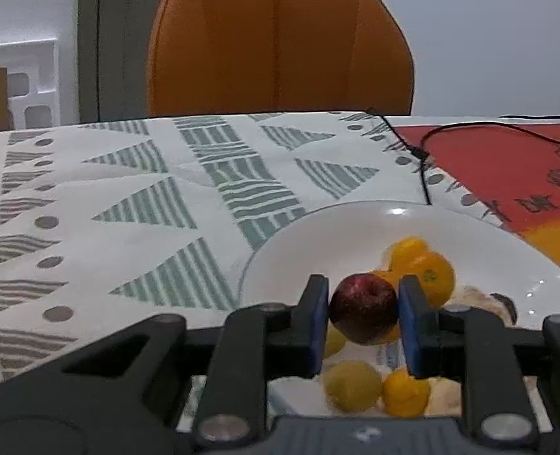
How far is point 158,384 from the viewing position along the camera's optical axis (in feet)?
0.265

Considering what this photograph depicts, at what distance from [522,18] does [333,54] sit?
1.501ft

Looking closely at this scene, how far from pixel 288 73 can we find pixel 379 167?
416mm

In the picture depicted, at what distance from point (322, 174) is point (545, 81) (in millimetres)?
713

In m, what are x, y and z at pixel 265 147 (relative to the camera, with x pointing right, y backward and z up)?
(-0.015, -0.470, 0.078)

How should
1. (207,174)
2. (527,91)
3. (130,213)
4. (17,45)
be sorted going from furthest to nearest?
(17,45), (527,91), (207,174), (130,213)

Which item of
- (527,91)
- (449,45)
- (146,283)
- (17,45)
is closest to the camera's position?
(146,283)

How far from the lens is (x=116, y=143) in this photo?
44.7cm

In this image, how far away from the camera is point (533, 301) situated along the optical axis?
28.0cm

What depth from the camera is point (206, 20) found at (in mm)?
679

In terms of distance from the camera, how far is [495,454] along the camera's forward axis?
53 mm

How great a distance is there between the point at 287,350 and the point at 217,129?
16.64 inches

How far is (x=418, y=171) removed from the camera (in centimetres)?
45.4

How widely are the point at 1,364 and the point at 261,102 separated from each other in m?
0.645

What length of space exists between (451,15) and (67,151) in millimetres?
1032

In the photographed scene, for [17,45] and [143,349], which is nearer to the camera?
[143,349]

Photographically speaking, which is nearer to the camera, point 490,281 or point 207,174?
point 490,281

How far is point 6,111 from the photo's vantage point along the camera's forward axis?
1435 millimetres

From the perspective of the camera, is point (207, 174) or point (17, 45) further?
point (17, 45)

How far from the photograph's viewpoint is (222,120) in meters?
0.515

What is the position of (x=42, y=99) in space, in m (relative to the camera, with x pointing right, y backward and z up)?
(-0.842, -1.493, 0.409)

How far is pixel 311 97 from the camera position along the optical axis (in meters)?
0.830

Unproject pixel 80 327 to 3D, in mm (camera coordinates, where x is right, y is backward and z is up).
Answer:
(-117, -260, -59)
